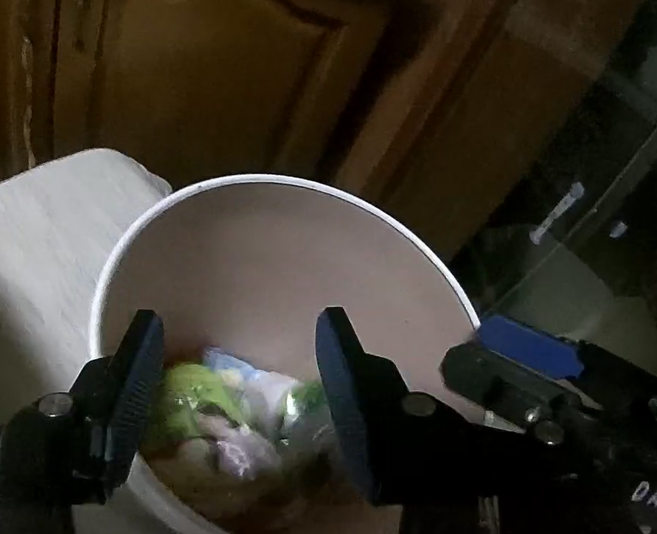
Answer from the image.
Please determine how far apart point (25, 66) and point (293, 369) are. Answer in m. 0.531 m
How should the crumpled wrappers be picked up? Pinch them gently from above.
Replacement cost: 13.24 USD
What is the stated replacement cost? 13.24 USD
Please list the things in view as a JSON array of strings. ["round white bin", "crumpled wrappers", "dark gripper jaws", "brown wooden panelling", "pale surface", "dark floor"]
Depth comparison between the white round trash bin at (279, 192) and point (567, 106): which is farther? point (567, 106)
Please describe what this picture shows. A gripper with dark jaws is positioned over a round white bin containing crumpled wrappers, with brown wooden panelling behind it.
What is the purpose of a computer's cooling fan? It moves air to carry heat away from the computer's components.
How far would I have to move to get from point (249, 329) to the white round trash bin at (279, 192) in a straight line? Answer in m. 0.137 m
